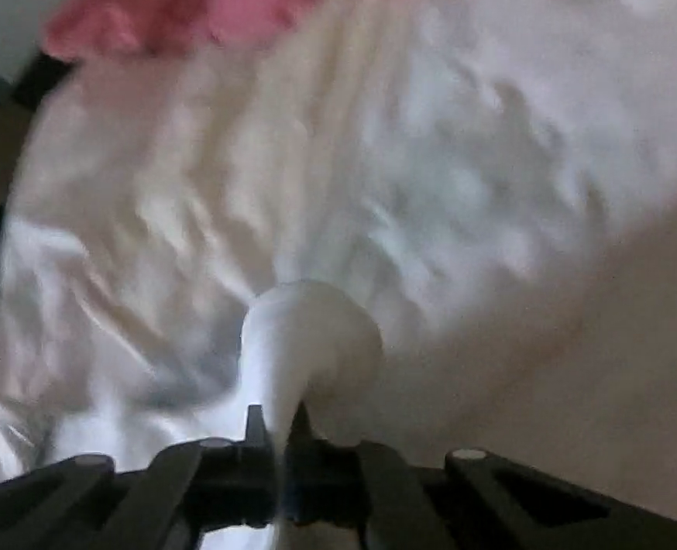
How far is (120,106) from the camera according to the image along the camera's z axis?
0.63 meters

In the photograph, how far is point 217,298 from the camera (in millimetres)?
387

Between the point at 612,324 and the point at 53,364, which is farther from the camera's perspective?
the point at 53,364

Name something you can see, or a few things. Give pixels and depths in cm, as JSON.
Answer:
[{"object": "rumpled bedsheet", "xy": [417, 147], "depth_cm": 32.5}]

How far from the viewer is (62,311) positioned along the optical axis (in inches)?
19.88

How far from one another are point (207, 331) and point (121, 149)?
1.102 ft

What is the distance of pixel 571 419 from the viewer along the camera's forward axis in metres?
0.20

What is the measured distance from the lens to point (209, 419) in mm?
323

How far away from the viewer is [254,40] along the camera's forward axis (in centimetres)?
55.1

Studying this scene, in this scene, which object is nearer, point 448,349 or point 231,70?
point 448,349

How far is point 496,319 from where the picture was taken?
242 millimetres

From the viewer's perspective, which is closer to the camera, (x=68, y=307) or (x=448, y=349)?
(x=448, y=349)

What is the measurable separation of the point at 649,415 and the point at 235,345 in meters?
0.24

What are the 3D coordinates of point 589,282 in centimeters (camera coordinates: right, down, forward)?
(10.2, 0.3, 21.8)

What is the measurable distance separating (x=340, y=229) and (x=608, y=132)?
0.16 m

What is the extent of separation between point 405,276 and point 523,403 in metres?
0.10

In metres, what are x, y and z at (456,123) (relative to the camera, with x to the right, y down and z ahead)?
(0.067, -0.084, 0.309)

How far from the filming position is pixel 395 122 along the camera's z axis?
13.81 inches
